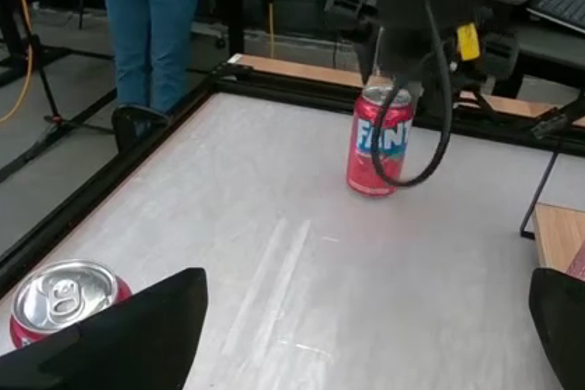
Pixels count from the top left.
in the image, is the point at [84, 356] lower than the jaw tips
Yes.
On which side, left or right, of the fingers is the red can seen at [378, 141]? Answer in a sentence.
In the photo, the red can seen at [378, 141] is found to the right of the gripper.
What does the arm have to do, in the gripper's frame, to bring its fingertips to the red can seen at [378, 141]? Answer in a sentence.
The TCP reaches the red can seen at [378, 141] after a tool-frame translation of 4.5 cm right, 3.9 cm down and 36.3 cm forward.
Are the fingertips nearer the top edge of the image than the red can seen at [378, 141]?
No.
